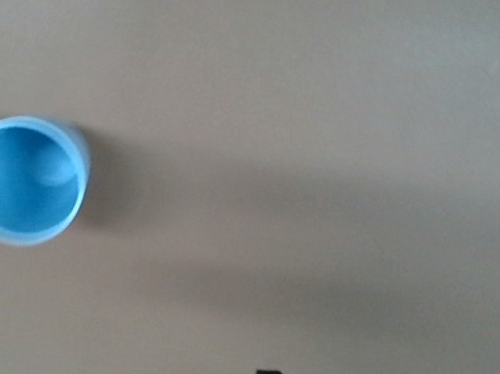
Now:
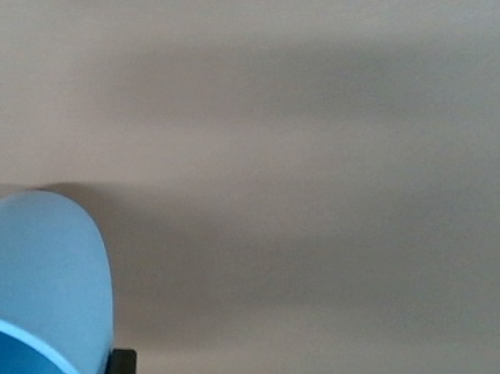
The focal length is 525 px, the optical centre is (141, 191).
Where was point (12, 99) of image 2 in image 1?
[21, 54]
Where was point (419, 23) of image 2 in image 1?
[239, 51]
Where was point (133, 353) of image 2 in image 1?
on the gripper
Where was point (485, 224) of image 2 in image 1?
[272, 173]
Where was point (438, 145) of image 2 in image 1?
[246, 120]
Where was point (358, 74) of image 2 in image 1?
[205, 73]
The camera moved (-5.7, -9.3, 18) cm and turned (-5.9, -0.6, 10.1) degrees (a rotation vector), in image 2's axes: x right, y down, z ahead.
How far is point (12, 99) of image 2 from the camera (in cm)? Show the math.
Same point in image 1: (21, 54)
Lens distortion: small
Without the rotation = (21, 54) rotated by (5.9, 0.6, -10.1) degrees = (-4, 19)
Parallax in y = 19 − 99 = -80 px
Pixels from centre = 19 − 191 = -172 px
Depth = (focal length × move down − pixels from centre × move ahead) ÷ parallax = (525 × (-9.3) − (-172) × 18) ÷ (-80) = (-4882.5 − (-3096)) ÷ (-80) = -1786.5 ÷ (-80) = 22.3 cm
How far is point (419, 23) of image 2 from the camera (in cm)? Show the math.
Same point in image 1: (239, 51)
Lens distortion: small
Without the rotation = (239, 51) rotated by (5.9, 0.6, -10.1) degrees = (216, -25)
Parallax in x = 216 − 419 = -203 px
Pixels from centre = 216 − 141 = 75 px
Depth = (focal length × move right − pixels from centre × move ahead) ÷ parallax = (525 × (-5.7) − 75 × 18) ÷ (-203) = (-2992.5 − 1350) ÷ (-203) = -4342.5 ÷ (-203) = 21.4 cm
